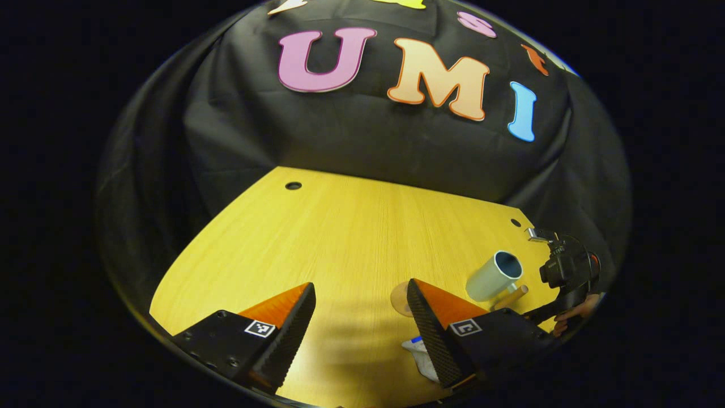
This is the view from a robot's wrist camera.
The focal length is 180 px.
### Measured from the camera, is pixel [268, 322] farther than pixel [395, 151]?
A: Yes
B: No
B

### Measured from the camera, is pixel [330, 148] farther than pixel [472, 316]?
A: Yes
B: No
A

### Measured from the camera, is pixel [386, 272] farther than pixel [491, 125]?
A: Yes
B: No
B

